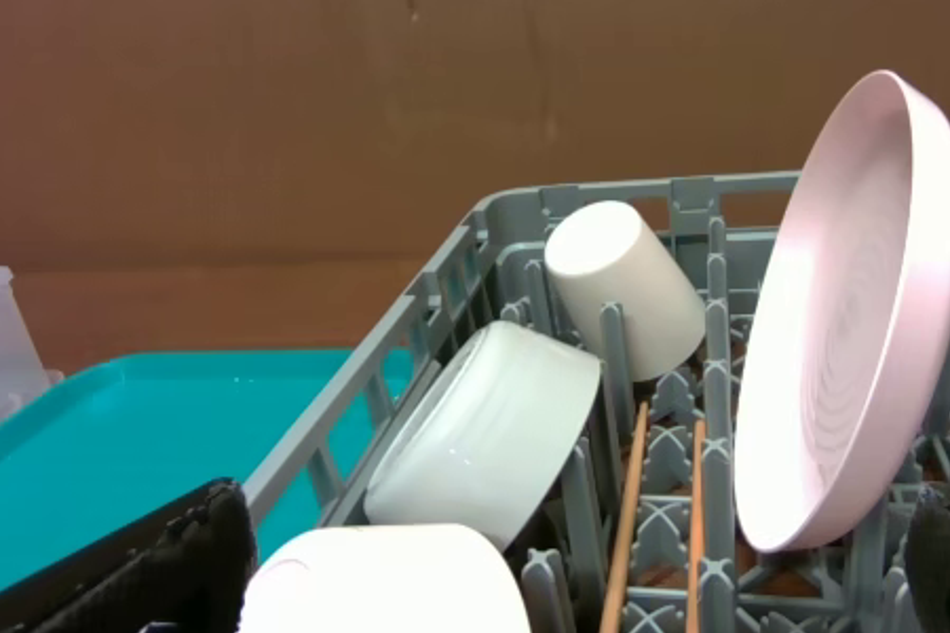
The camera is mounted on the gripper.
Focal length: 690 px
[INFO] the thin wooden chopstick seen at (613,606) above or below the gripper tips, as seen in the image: below
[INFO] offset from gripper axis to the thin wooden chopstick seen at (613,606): right 1.3 cm; down 15.7 cm
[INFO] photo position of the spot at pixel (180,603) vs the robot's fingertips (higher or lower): lower
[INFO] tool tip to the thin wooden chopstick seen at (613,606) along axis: 11.3 cm
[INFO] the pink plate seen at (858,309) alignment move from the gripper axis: right 11.3 cm; down 5.9 cm
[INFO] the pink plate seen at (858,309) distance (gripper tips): 21.5 cm
